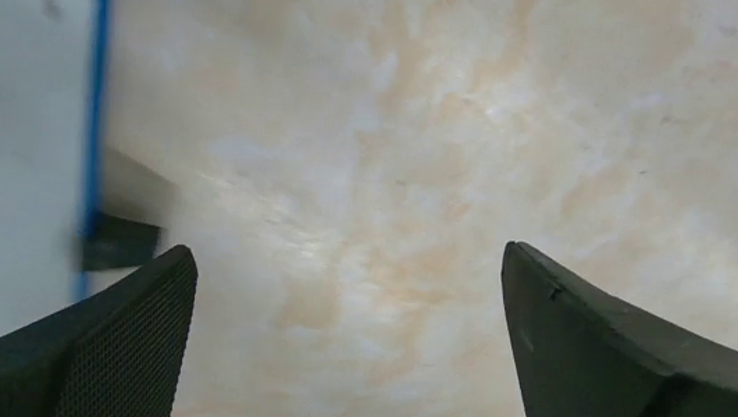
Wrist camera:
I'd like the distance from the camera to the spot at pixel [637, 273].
Maybe 27.4 cm.

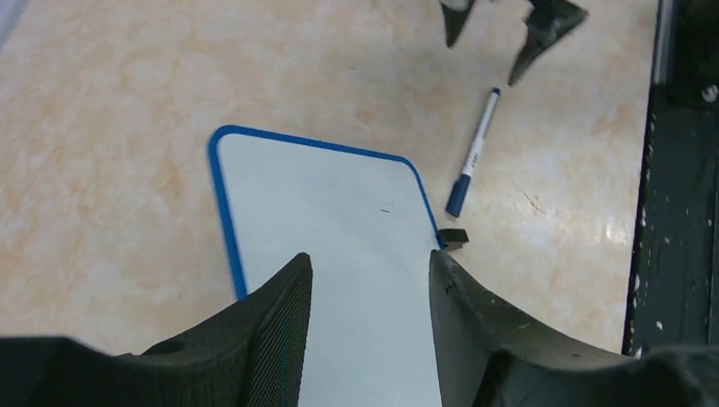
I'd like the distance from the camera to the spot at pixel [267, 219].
Maybe 26.4 cm.

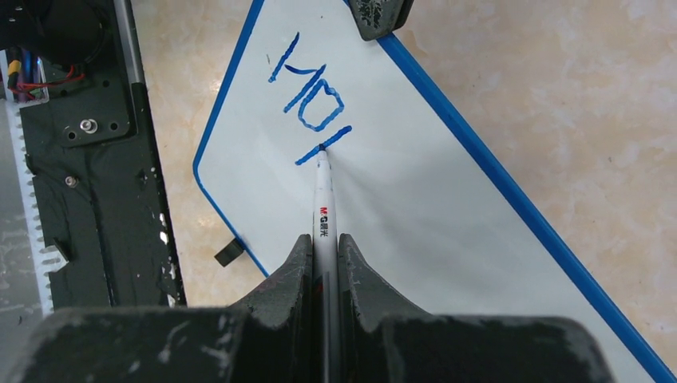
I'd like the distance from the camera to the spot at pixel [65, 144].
Maybe 31.2 cm.

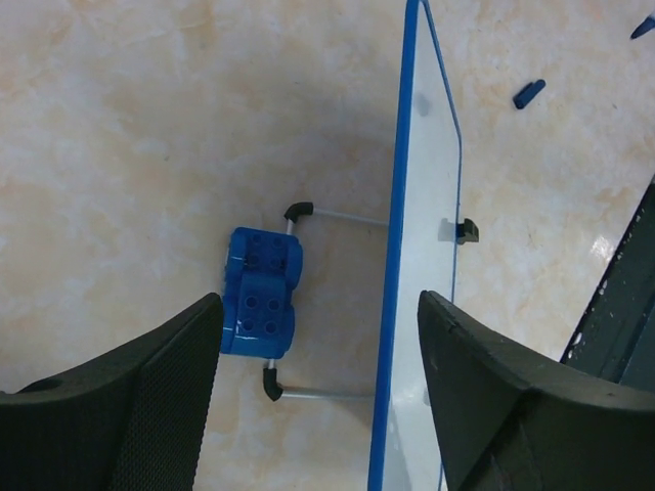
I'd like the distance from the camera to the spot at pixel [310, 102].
Maybe 38.4 cm.

